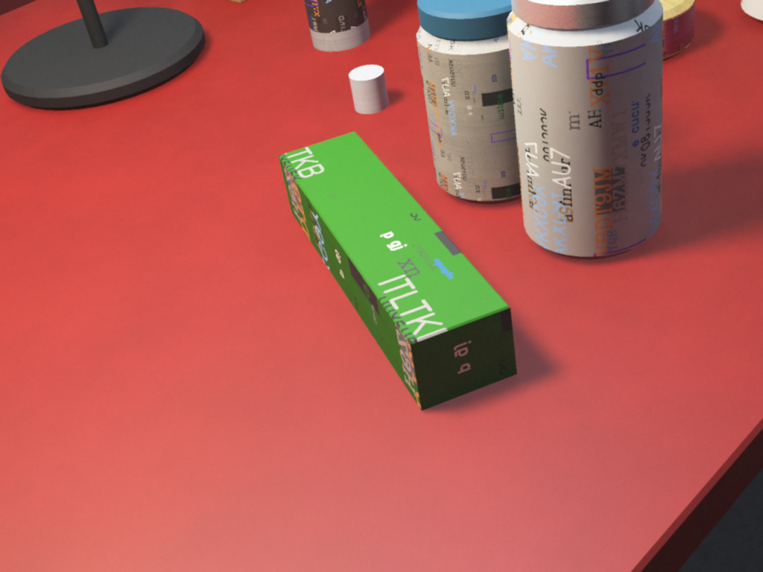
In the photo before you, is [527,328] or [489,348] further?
[527,328]

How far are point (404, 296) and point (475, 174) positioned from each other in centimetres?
13.4

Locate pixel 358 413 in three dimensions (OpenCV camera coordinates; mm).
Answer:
(-10, 57, 464)

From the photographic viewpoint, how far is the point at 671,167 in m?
0.590

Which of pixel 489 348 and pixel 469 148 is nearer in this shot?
pixel 489 348

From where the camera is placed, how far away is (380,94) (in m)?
0.696

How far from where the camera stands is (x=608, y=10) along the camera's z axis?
1.478 feet

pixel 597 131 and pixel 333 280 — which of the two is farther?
pixel 333 280

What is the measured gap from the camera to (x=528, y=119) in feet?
1.629

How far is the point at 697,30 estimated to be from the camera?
0.730 meters

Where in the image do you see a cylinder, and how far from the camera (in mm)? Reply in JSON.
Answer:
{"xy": [369, 89], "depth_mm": 691}

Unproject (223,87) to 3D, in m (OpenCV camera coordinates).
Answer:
(-0.117, -0.148, 0.774)

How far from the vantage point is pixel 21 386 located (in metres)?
0.517

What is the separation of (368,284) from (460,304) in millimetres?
48

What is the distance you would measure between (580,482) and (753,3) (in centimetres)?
44.3

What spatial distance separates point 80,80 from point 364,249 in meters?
0.383

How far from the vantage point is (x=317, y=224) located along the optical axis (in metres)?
0.546

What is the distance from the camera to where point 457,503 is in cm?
41.3
